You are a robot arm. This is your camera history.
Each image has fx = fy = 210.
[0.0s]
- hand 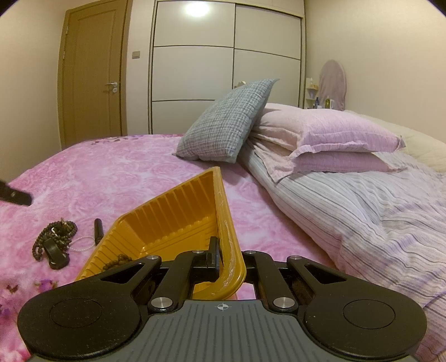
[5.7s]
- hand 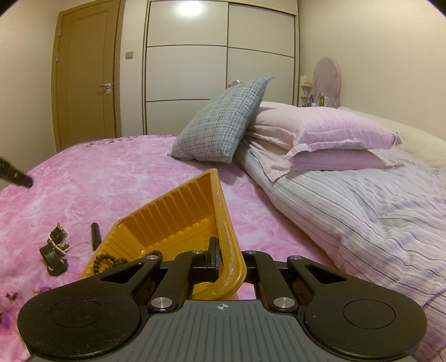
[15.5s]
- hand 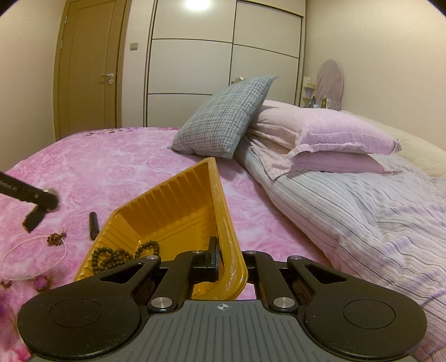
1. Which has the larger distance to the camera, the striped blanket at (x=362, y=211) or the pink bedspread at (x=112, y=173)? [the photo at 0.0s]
pink bedspread
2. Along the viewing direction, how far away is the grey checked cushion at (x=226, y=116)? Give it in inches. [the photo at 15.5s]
25.4
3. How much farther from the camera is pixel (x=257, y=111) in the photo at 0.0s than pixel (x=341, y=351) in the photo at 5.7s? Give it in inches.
26.0
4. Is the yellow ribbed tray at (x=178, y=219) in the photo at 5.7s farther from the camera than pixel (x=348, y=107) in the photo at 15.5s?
nope
